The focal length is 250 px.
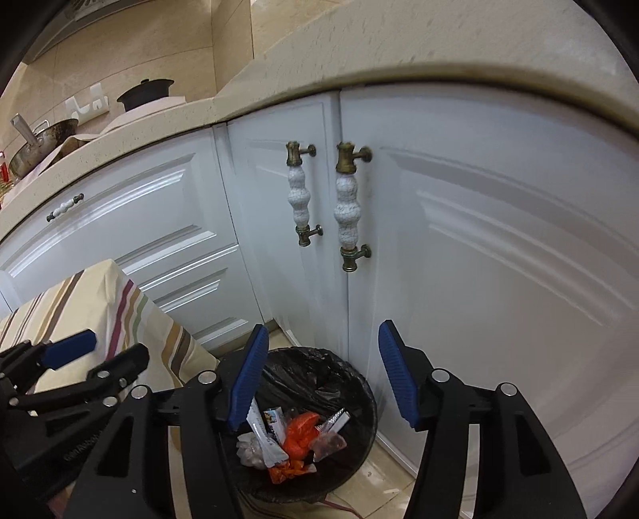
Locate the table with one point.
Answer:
(360, 52)

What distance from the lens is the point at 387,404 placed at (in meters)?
0.34

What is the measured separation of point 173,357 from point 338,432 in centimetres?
32.6

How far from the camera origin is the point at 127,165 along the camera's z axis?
361 mm

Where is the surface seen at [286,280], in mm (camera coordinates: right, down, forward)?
(-75, 25, 498)

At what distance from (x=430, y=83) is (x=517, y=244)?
0.11m

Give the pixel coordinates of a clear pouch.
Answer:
(330, 443)

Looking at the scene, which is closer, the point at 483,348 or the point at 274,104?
the point at 483,348

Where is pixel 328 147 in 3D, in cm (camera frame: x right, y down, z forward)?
(0.5, -11.3, 21.0)

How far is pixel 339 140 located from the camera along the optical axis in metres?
0.20

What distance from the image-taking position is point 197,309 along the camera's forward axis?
2.067 feet

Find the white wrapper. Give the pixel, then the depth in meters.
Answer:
[266, 439], 0.329 meters

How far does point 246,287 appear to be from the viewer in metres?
0.70

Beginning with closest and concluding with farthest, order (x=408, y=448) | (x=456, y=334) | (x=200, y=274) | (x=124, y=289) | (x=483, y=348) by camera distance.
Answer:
(x=483, y=348) → (x=456, y=334) → (x=124, y=289) → (x=408, y=448) → (x=200, y=274)

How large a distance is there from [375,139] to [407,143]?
0.03 meters

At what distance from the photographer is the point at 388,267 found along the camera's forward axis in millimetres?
218

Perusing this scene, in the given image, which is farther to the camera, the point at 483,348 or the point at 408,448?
the point at 408,448

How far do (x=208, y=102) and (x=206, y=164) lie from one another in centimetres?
14.5

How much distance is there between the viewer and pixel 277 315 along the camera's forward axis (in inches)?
29.11

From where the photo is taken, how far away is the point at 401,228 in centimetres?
18.6
